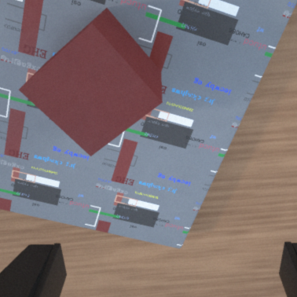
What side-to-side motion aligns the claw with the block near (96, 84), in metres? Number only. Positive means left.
0.030
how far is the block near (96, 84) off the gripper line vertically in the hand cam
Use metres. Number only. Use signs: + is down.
-0.042
